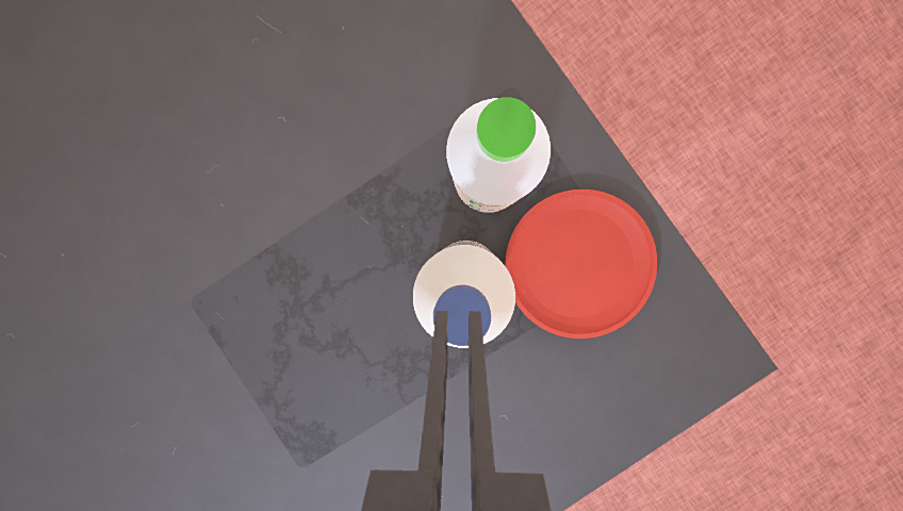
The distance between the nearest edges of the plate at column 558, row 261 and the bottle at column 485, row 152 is 0.017 metres.
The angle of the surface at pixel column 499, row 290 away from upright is 27 degrees.
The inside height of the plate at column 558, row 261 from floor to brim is 0.008 metres.
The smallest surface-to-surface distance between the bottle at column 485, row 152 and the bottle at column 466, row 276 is 0.031 metres.
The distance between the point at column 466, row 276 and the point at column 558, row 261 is 0.195 metres.
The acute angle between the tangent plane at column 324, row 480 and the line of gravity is 90 degrees.
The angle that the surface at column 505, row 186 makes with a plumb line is 28 degrees.
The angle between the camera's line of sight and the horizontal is 86 degrees.
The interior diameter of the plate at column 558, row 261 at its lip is 0.137 metres.
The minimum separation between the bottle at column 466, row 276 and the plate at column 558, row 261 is 0.005 metres.
